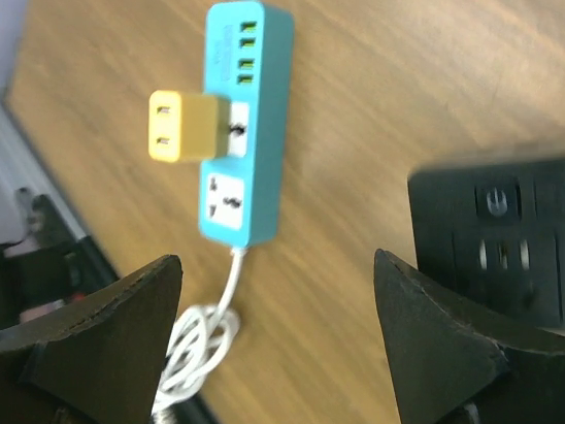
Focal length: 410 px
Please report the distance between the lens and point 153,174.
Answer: 37.2 cm
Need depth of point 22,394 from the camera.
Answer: 6.5 cm
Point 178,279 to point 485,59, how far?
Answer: 17.9 cm
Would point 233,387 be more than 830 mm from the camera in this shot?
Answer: nope
